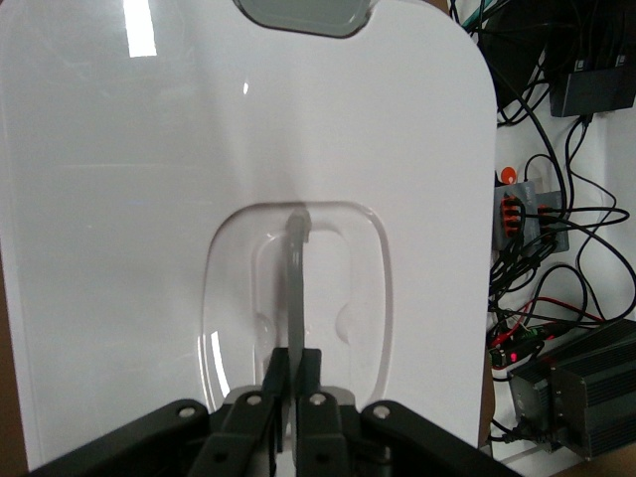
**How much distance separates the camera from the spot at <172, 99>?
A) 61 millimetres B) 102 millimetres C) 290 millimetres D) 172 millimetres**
D) 172 millimetres

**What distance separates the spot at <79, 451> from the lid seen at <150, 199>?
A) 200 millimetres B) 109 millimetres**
B) 109 millimetres

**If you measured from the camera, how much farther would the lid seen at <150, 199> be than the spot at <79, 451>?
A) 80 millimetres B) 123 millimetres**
A) 80 millimetres

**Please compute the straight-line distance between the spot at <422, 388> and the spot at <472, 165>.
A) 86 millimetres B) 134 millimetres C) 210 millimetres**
B) 134 millimetres

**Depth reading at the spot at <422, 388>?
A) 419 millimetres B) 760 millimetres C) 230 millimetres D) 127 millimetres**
C) 230 millimetres

